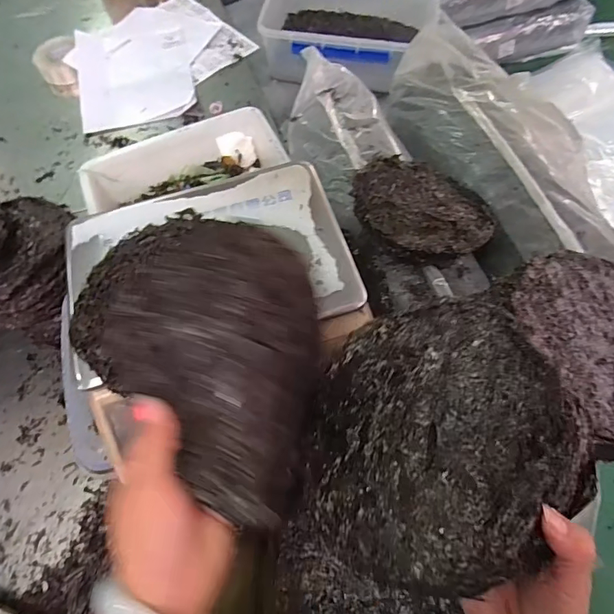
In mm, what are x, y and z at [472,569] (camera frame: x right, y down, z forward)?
(99, 157, 261)

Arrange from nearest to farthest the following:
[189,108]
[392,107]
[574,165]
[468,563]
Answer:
1. [468,563]
2. [392,107]
3. [189,108]
4. [574,165]

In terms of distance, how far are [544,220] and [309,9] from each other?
0.99 meters

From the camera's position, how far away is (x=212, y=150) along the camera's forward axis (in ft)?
2.88

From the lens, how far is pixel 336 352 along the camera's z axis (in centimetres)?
40.3

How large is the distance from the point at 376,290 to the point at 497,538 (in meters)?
0.40

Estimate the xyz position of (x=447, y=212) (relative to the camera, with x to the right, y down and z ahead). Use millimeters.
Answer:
(201, -135, 625)

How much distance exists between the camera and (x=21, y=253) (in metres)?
0.67

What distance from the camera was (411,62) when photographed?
0.83 meters

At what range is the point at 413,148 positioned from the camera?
2.592 ft

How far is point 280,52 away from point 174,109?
1.105 ft

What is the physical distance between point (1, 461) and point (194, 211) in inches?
20.33

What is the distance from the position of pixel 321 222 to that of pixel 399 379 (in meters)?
0.25

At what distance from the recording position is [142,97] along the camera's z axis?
3.428 ft

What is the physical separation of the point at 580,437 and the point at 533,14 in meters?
2.13

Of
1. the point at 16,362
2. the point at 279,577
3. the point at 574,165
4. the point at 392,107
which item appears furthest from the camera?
the point at 574,165

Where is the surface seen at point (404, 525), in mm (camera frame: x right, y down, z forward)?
(65, 144, 289)

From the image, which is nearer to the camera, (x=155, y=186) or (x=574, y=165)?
(x=155, y=186)

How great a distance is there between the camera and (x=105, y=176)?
0.83 meters

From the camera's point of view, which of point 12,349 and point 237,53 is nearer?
point 12,349

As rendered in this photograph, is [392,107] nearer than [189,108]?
Yes

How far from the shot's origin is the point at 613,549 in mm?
1187

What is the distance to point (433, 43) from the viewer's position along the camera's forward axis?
0.82m
